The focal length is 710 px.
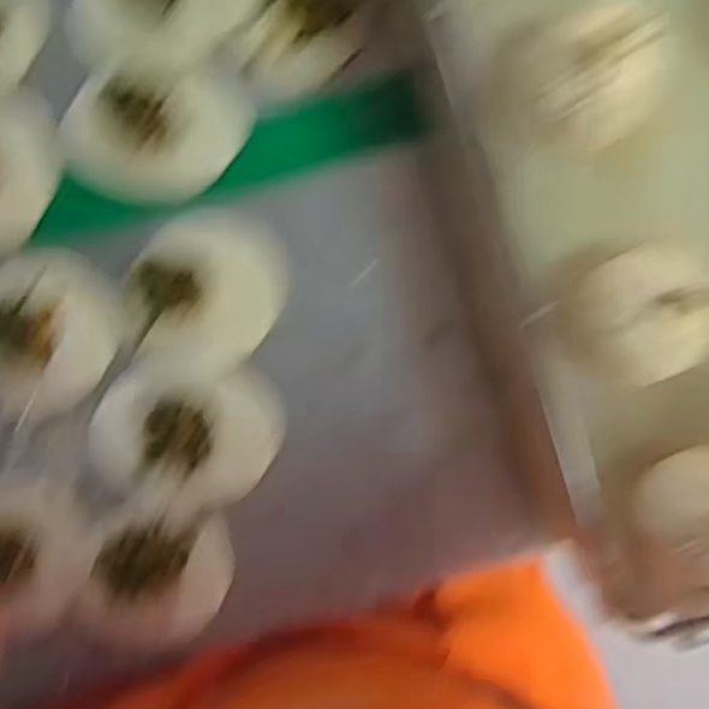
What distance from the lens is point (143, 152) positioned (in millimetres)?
430

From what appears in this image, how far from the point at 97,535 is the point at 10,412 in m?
0.093

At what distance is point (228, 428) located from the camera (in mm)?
432

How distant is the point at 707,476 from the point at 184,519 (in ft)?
0.942

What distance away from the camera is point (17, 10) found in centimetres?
44.4

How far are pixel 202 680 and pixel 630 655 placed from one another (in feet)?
3.591

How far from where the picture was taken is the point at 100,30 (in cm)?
43.4

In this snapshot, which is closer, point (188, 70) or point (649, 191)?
point (649, 191)

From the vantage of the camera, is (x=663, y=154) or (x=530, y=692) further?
(x=530, y=692)

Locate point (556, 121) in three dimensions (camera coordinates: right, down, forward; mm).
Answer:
(83, -95, 292)

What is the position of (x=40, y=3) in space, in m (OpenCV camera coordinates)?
(-0.197, -0.221, 0.447)

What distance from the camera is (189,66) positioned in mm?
430

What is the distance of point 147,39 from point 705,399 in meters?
0.368

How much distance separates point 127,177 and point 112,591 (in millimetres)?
247

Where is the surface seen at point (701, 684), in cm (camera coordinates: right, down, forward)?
(60.8, 57.9, 125.0)

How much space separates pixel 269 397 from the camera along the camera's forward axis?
17.13 inches

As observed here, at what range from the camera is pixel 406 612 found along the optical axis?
0.499 m

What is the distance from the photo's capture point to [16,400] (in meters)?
0.438

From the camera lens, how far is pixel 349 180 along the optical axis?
42.9 centimetres

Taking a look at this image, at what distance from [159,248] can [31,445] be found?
0.487 ft
